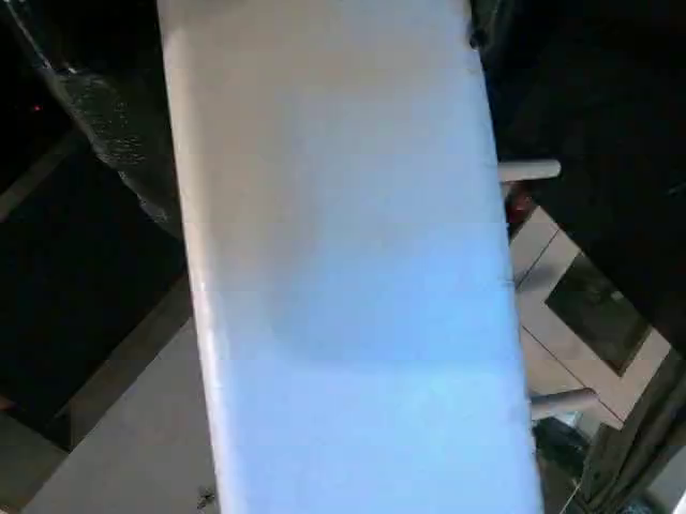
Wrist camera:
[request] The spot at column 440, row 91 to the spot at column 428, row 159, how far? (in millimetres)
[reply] 12 millimeters.
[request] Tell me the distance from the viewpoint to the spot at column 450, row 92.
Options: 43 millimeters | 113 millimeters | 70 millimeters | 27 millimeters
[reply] 70 millimeters
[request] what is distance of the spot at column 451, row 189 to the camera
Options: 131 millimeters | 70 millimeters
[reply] 70 millimeters
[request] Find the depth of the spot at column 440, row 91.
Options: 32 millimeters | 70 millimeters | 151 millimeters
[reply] 70 millimeters
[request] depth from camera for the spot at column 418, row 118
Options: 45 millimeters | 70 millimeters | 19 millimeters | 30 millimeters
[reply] 70 millimeters
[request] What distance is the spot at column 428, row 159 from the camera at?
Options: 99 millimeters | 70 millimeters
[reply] 70 millimeters
